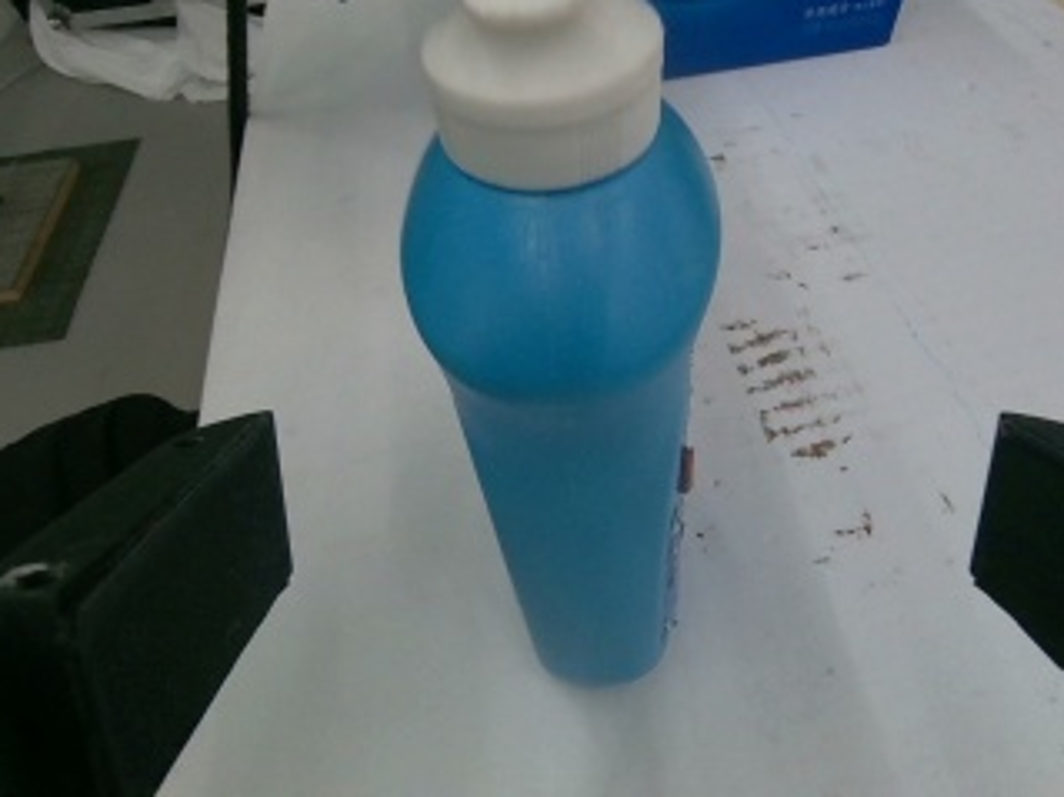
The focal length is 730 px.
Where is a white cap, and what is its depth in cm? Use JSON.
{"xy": [542, 81], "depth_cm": 8.6}
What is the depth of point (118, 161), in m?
1.600
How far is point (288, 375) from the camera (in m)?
0.314
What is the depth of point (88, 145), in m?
1.646
